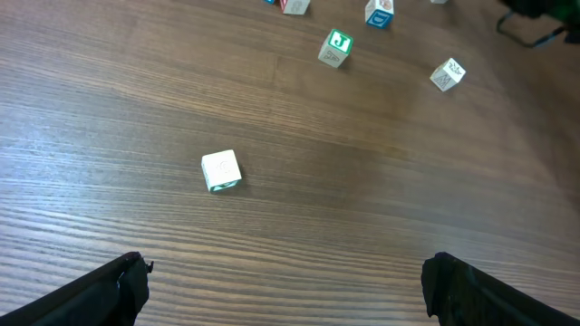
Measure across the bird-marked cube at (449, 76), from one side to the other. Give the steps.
Physical size ≈ 3.4 cm
Edge pixels: (439, 66), (456, 83)
Size in the image = √((456 - 439)² + (83 - 66)²) = 24 px
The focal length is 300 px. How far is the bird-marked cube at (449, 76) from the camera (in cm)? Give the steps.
Depth = focal length · physical size / size in the image = 300 · 3.4 / 24 = 42.5 cm
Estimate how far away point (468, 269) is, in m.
0.078
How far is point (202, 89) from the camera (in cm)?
32.4
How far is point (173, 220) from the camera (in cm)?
27.7
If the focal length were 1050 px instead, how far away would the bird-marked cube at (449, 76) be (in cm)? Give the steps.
Depth = focal length · physical size / size in the image = 1050 · 3.4 / 24 = 148.8 cm
